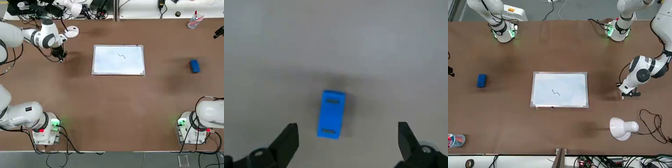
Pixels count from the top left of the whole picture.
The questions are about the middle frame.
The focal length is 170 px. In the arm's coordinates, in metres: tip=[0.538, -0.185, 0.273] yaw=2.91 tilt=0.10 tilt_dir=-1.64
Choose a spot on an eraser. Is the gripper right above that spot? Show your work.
Eraser: at (331, 113)
Spot straight below the gripper: (357, 83)
Gap right in the picture ≈ -0.061 m
Gap up in the picture ≈ -0.065 m
Picture right, in the arm's axes = (cos(yaw), sin(yaw)) = (cos(2.91), sin(2.91)) = (-0.973, 0.230)
Picture up, in the arm's axes = (-sin(yaw), cos(yaw)) = (-0.230, -0.973)
Move = gap right · picture right + gap up · picture up = -0.061 · (-0.973, 0.230) + (-0.065) · (-0.230, -0.973) = (0.074, 0.049) m
Goal = tip + move = (0.538, -0.185) + (0.074, 0.049) = (0.612, -0.136) m
Distance to move = √(0.074² + 0.049²) = 0.089 m
Lined up (within 0.02 m)? 0.089 ≥ 0.02, so no
